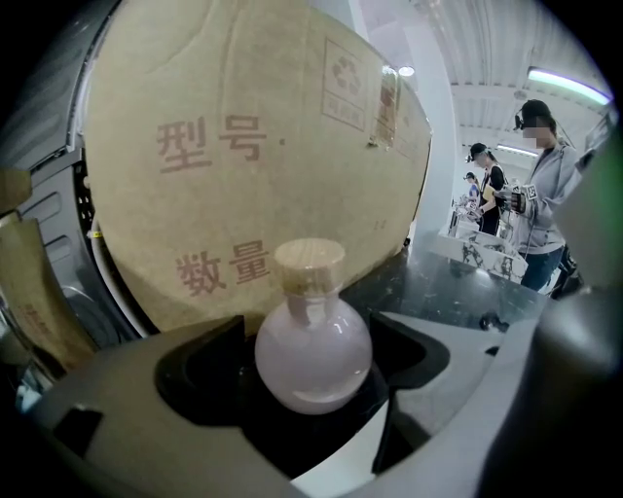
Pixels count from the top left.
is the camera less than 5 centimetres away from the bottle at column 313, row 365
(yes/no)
No
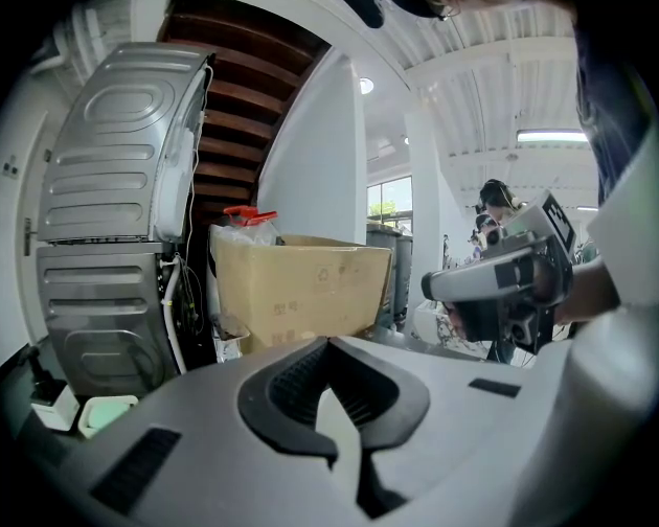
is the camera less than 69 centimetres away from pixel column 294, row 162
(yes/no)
No
